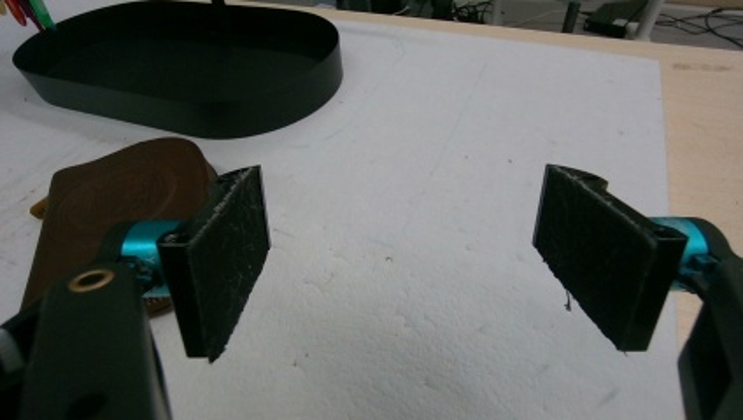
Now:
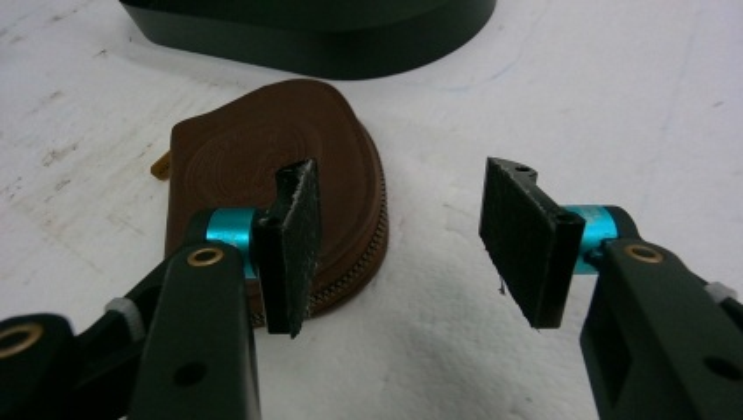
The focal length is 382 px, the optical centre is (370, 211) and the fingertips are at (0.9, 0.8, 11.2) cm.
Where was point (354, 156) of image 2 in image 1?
[200, 194]
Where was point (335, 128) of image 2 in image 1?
[189, 174]
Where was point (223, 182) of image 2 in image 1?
[90, 215]
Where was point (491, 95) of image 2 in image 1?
[323, 150]
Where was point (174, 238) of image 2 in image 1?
[40, 273]
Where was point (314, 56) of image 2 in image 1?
[193, 119]
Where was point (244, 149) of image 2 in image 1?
[113, 190]
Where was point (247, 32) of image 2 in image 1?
[133, 99]
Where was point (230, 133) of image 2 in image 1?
[103, 178]
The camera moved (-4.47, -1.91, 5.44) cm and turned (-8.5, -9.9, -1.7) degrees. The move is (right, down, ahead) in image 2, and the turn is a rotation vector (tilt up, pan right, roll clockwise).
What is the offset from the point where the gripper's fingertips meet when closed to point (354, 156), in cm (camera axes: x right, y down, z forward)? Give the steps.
Same point in image 1: (200, 194)
Lens distortion: small
Corrected for the turn = (200, 194) rotated by (8.5, 9.9, 1.7) degrees = (273, 135)
Parallax in x = 273 - 354 = -81 px
Pixels from centre = 273 - 370 = -97 px
Depth = (focal length * move right - pixels from centre * move ahead) / parallax = (382 * (-4.47) - (-97) * 5.44) / (-81) = (-1707.54 - (-527.68)) / (-81) = -1179.86 / (-81) = 14.6 cm
Right of the camera = (x - centre x) * depth / focal length = (354 - 370) * 14.6 / 382 = -0.6 cm
Down from the camera = (y - centre y) * depth / focal length = (156 - 211) * 14.6 / 382 = -2.1 cm
From the fingertips = (right, down, depth) - fingertips = (-0.6, -2.1, 14.6) - (0.9, 0.8, 11.2) = (-1.5, -2.9, 3.4) cm
Between the fingers? no
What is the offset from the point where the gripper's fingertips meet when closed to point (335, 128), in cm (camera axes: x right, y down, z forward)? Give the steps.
Same point in image 1: (189, 174)
Lens distortion: small
Corrected for the turn = (189, 174) rotated by (8.5, 9.9, 1.7) degrees = (263, 115)
Parallax in x = 263 - 335 = -72 px
Pixels from centre = 263 - 370 = -107 px
Depth = (focal length * move right - pixels from centre * move ahead) / parallax = (382 * (-4.47) - (-107) * 5.44) / (-72) = (-1707.54 - (-582.08)) / (-72) = -1125.46 / (-72) = 15.6 cm
Right of the camera = (x - centre x) * depth / focal length = (335 - 370) * 15.6 / 382 = -1.4 cm
Down from the camera = (y - centre y) * depth / focal length = (128 - 211) * 15.6 / 382 = -3.4 cm
From the fingertips = (right, down, depth) - fingertips = (-1.4, -3.4, 15.6) - (0.9, 0.8, 11.2) = (-2.3, -4.2, 4.4) cm
Between the fingers? no
